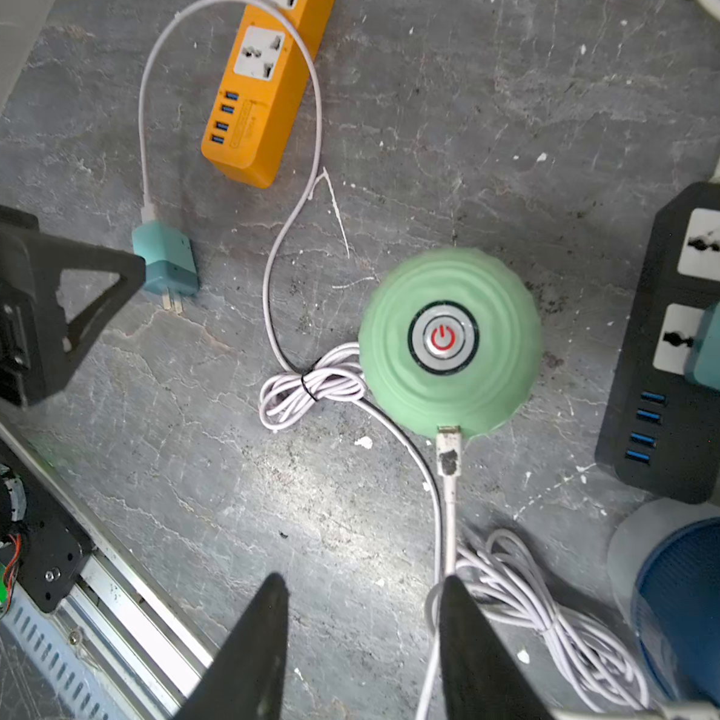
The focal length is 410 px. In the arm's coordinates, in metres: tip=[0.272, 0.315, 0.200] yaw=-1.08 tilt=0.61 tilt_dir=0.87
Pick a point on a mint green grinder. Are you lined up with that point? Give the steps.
Mint green grinder: pixel (449, 338)
Going straight down, the gripper lands at: (440, 468)
Gap right in the picture ≈ 0.015 m
Gap up in the picture ≈ 0.066 m
Picture right, in the arm's axes = (cos(yaw), sin(yaw)) = (cos(-1.08), sin(-1.08)) = (0.471, -0.882)
Picture up, in the arm's axes = (-sin(yaw), cos(yaw)) = (0.882, 0.471)
Move = gap right × picture right + gap up × picture up = 0.015 × (0.471, -0.882) + 0.066 × (0.882, 0.471) = (0.065, 0.018) m
Goal = tip + move = (0.272, 0.315) + (0.065, 0.018) = (0.337, 0.333) m
Length of the move = √(0.065² + 0.018²) = 0.067 m
Lined up (within 0.02 m)? 0.067 ≥ 0.02, so no
